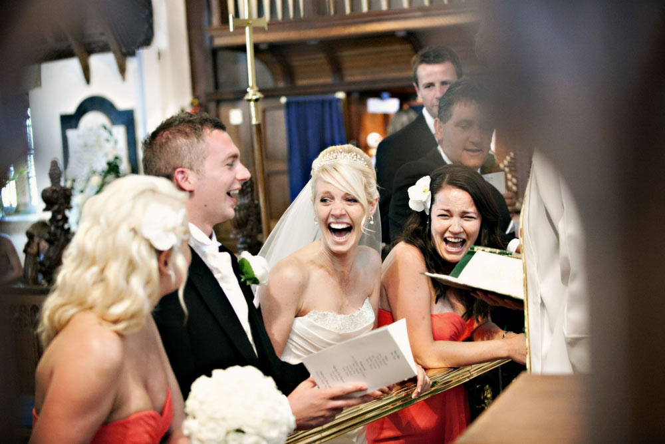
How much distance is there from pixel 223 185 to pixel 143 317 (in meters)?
0.85

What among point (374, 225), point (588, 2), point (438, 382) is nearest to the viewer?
point (588, 2)

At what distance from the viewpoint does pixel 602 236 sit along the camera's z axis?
0.48 metres

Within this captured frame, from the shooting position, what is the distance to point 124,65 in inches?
336

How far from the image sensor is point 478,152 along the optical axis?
3357mm

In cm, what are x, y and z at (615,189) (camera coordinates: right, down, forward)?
(21, -2, 47)

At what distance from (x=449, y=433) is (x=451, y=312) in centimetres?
51

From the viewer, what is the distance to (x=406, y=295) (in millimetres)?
2664

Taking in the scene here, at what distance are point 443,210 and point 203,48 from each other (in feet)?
21.7

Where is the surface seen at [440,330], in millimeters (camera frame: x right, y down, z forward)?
(463, 465, 2688)

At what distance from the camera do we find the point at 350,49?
8289 mm

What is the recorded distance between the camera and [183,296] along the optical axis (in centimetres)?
197

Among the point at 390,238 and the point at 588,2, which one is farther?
the point at 390,238

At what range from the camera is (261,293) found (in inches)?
96.3

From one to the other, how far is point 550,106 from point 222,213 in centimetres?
181

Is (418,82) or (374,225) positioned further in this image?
(418,82)

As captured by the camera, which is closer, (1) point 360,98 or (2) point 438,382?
(2) point 438,382

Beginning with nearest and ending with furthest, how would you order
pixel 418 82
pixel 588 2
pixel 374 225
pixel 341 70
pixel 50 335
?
pixel 588 2 < pixel 50 335 < pixel 374 225 < pixel 418 82 < pixel 341 70

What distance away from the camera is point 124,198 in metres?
1.46

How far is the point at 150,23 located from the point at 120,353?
7.89 metres

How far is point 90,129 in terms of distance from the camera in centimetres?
859

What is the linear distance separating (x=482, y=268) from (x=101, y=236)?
1.60 m

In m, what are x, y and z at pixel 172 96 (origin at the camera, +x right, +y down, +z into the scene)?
(-2.19, -1.72, 8.59)
